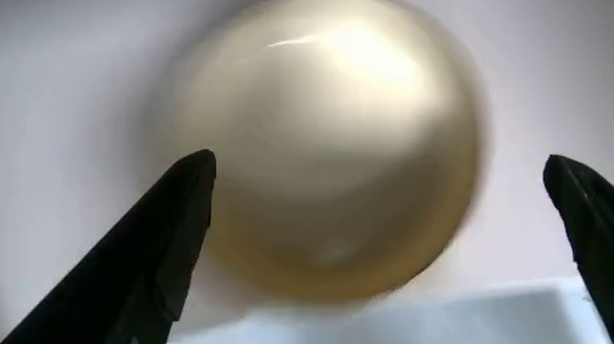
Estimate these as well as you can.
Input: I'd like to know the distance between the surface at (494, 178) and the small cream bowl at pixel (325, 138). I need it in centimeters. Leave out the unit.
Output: 8.5
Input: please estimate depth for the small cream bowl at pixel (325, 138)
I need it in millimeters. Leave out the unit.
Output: 223
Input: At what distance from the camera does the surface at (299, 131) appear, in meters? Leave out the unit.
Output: 0.228
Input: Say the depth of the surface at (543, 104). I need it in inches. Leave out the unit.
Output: 7.8
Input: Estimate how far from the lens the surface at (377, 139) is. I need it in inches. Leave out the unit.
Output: 8.5
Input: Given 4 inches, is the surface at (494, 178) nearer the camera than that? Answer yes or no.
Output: no
